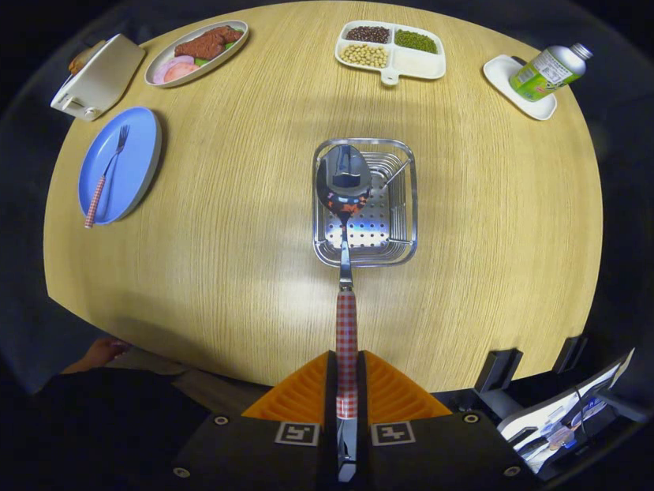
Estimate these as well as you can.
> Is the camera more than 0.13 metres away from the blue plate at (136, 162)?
Yes
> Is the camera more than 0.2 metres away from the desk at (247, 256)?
Yes
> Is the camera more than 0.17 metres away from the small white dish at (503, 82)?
Yes
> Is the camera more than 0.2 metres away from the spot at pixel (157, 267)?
Yes
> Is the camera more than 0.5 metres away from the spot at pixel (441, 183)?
No
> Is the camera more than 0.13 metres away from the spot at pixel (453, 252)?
Yes
